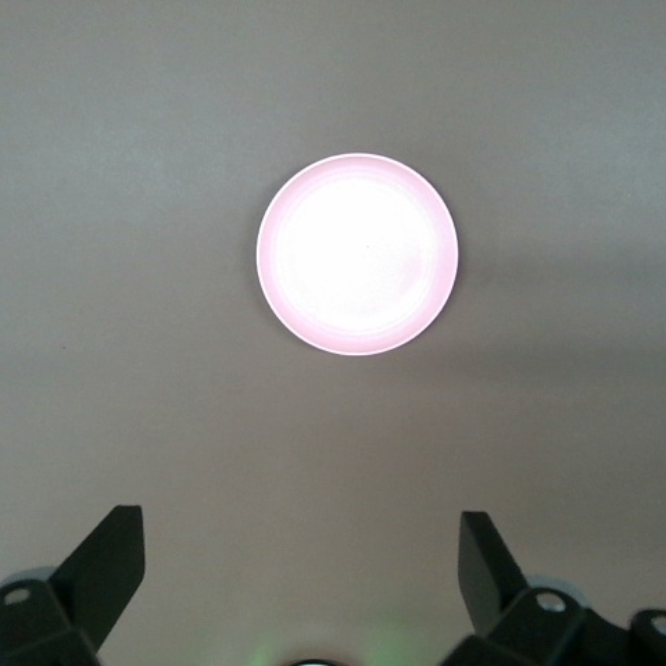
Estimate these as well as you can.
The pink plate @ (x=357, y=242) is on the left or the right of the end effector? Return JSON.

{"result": "right"}

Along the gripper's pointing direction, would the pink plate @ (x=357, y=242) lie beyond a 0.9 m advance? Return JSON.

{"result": false}

